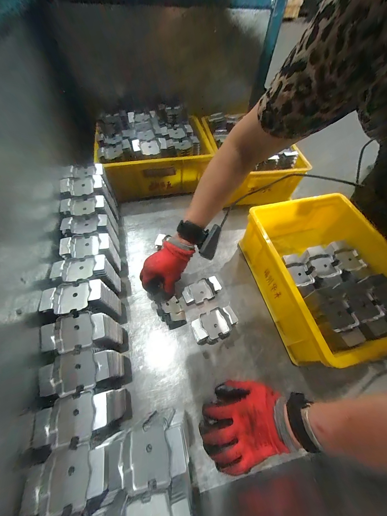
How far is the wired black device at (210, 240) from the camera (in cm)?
39.5
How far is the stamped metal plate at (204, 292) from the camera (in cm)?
45.8
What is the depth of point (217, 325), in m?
0.375
